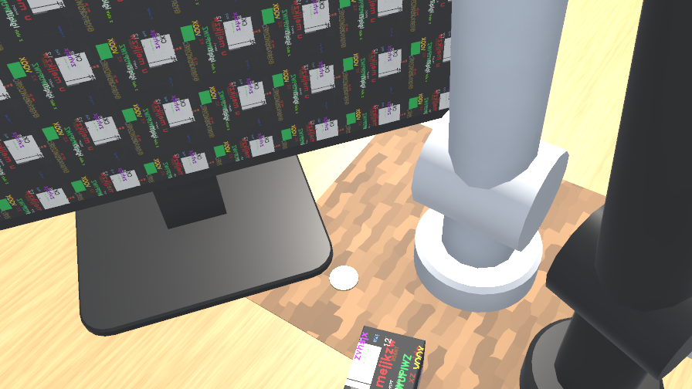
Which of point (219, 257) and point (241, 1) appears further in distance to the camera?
point (219, 257)

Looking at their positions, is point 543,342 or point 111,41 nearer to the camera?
point 111,41

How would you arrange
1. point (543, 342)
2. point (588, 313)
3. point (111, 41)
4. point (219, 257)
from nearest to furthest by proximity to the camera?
1. point (588, 313)
2. point (111, 41)
3. point (543, 342)
4. point (219, 257)

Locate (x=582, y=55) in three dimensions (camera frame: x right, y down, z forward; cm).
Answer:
(27.7, -16.2, 74.7)

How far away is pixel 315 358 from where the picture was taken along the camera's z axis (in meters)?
0.505

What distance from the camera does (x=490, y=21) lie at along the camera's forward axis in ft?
1.076

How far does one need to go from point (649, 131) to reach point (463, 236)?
10.57 inches

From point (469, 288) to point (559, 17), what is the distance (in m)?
0.236

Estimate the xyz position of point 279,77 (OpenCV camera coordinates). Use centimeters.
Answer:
(-5.1, -9.0, 49.1)

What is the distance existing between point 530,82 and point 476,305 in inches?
8.49

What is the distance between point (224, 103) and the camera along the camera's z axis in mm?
493

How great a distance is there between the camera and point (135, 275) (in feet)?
1.816

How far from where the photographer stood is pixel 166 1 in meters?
0.419

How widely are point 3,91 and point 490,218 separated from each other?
1.122 ft

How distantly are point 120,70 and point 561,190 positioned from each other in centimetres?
40.6

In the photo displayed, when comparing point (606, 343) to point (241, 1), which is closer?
point (606, 343)

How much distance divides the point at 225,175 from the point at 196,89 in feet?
0.540

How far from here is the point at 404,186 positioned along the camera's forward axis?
24.49 inches

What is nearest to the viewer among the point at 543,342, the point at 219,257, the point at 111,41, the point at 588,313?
the point at 588,313

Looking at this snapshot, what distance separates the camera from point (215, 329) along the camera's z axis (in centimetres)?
52.7

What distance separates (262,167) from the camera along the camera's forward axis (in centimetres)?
63.4

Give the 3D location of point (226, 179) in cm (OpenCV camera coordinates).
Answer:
(-11.7, -1.5, 62.5)

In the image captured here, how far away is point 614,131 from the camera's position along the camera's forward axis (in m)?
0.660
